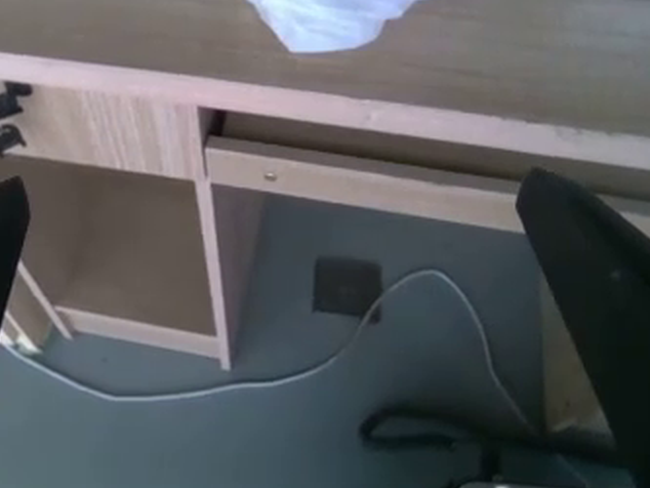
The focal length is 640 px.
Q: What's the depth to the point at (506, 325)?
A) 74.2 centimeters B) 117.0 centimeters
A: B
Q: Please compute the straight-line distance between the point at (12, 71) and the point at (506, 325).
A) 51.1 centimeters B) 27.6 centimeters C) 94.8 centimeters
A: C
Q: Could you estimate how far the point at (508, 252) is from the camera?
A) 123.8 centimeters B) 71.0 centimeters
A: A
